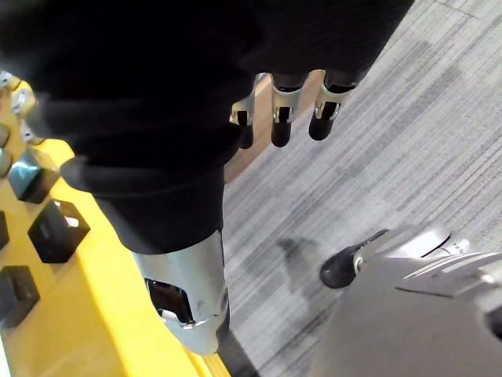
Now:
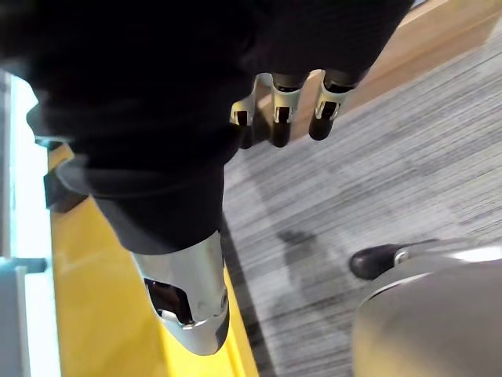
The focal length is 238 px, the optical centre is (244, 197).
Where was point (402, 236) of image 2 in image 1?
[356, 235]
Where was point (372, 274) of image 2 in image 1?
[342, 282]
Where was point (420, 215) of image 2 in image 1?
[363, 212]
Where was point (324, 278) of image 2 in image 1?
[303, 299]
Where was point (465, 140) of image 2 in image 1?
[376, 137]
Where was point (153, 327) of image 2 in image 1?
out of view
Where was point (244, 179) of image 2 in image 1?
hidden
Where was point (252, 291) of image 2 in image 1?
[241, 338]
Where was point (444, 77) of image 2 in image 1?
hidden
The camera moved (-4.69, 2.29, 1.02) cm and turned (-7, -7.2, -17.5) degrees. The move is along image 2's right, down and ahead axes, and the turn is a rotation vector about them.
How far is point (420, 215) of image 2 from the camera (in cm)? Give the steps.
Same point in image 1: (363, 212)
Lens distortion: small
With the camera's turn undone = (363, 212) rotated by (7, 7.2, 17.5) degrees = (395, 225)
Shift in x = 395 - 420 = -25 px
Pixels from centre = 395 - 244 = 151 px
Depth = (focal length × move right - pixels from centre × move ahead) / shift = (238 × (-4.69) - 151 × 1.02) / (-25) = (-1116.22 - 154.02) / (-25) = -1270.24 / (-25) = 50.8 cm
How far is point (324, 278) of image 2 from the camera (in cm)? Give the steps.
Same point in image 1: (303, 299)
Lens distortion: small
With the camera's turn undone = (303, 299) rotated by (7, 7.2, 17.5) degrees = (303, 286)
Shift in x = 303 - 324 = -21 px
Pixels from centre = 303 - 244 = 59 px
Depth = (focal length × move right - pixels from centre × move ahead) / shift = (238 × (-4.69) - 59 × 1.02) / (-21) = (-1116.22 - 60.18) / (-21) = -1176.4 / (-21) = 56.0 cm
